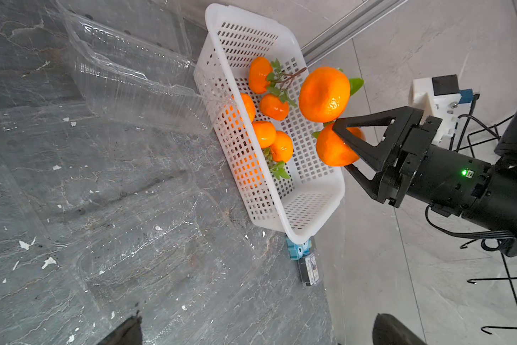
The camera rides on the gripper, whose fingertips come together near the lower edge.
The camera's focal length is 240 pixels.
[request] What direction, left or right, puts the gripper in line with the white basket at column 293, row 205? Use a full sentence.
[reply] For alignment with the white basket at column 293, row 205, the direction of travel is right.
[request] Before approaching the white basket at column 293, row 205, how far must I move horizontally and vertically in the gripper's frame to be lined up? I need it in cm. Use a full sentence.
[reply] The sideways and vertical offset from the gripper's axis to the white basket at column 293, row 205 is 6.9 cm right and 14.8 cm down.
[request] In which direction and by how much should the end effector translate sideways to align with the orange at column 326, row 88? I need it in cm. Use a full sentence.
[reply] Relative to the jaws, the side-to-side position of the orange at column 326, row 88 is 7.6 cm right.
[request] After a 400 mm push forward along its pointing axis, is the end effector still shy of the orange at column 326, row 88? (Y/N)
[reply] N
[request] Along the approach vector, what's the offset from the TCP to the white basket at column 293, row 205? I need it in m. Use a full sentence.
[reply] The approach-axis offset between the TCP and the white basket at column 293, row 205 is 0.375 m.
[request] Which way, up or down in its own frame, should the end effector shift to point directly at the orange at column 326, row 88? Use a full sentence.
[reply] In the tool frame, the vertical direction toward the orange at column 326, row 88 is up.
